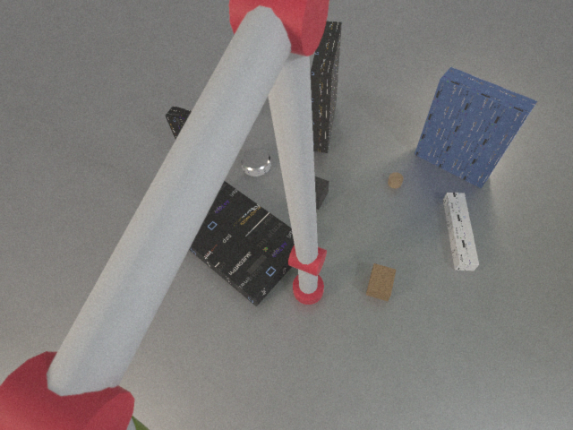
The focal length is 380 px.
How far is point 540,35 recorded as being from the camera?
1.361 m

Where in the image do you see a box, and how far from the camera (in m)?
[243, 244], 0.925 m

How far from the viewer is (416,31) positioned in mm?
1412

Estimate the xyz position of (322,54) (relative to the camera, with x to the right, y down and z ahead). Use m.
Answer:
(0.088, -0.389, 0.930)

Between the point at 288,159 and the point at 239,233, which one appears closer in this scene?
the point at 288,159

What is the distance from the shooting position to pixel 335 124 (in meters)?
1.189

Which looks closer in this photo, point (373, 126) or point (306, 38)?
point (306, 38)

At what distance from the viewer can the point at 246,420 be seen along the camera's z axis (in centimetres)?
77.2

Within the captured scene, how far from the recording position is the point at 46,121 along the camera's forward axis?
4.162ft

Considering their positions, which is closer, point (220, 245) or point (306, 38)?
point (306, 38)

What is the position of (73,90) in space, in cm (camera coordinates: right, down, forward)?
(-74.4, -43.4, 134.3)

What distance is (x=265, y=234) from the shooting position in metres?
0.936

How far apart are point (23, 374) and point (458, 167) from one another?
3.409ft

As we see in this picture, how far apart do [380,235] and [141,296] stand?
0.811 meters

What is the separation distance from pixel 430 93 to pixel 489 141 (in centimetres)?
38.8

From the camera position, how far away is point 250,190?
1.073 metres

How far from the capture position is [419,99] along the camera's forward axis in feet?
4.017

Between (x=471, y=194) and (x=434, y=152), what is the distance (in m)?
0.148
